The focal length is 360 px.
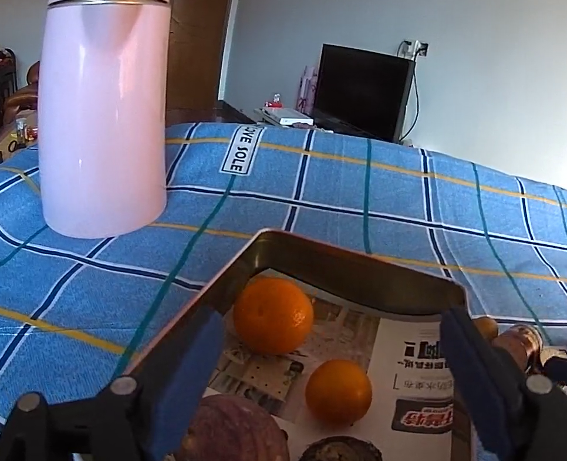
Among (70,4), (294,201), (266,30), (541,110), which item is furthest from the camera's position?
(266,30)

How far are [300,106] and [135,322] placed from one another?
2422 millimetres

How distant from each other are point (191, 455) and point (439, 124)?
68.19 inches

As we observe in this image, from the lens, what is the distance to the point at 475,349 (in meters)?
0.083

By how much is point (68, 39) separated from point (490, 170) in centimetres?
52.2

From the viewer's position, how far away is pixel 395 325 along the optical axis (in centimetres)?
24.1

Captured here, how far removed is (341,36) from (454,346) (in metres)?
2.412

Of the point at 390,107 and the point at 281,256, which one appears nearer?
the point at 281,256

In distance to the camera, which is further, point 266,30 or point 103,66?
point 266,30

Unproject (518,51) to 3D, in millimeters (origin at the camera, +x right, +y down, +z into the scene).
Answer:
(931, -729, 1090)

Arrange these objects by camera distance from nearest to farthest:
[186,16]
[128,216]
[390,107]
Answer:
[128,216]
[390,107]
[186,16]

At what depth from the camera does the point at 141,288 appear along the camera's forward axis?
0.800 ft

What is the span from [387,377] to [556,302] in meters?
0.223

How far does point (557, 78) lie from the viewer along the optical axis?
967 mm

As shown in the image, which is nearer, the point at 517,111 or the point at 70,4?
the point at 70,4

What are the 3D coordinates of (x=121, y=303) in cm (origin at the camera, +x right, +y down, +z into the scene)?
(-11.3, 5.0, 22.7)

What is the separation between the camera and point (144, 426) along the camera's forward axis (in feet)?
0.220

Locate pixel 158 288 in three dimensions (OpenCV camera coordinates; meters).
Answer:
(-0.091, 0.042, 0.247)

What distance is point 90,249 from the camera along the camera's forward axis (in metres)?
0.277

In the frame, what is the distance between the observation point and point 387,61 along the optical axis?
1.547 meters

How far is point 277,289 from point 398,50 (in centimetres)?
181.7

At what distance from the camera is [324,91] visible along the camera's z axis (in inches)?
80.73

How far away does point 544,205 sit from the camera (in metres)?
0.416
